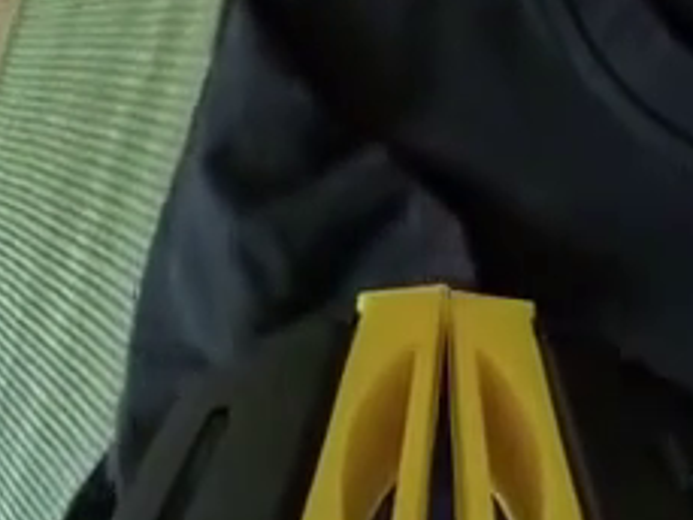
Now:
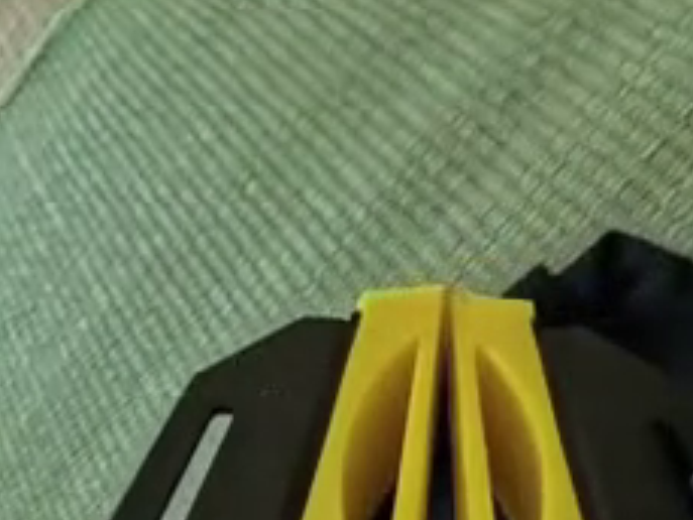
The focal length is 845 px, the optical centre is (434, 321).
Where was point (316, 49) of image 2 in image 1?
[109, 32]
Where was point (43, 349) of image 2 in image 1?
[12, 313]
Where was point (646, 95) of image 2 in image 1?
out of view
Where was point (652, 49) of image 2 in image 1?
out of view
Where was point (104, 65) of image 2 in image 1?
[8, 130]
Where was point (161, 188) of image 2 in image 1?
[52, 168]
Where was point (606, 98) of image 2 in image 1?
out of view
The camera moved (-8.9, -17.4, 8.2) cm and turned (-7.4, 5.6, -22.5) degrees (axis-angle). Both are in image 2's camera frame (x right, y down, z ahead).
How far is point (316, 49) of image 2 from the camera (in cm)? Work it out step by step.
Match in image 1: (109, 32)
Lens distortion: too large to triangulate
Estimated depth ~ 30.6 cm
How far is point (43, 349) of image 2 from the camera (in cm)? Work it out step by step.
Match in image 1: (12, 313)
Lens distortion: too large to triangulate
Estimated depth ~ 33.9 cm
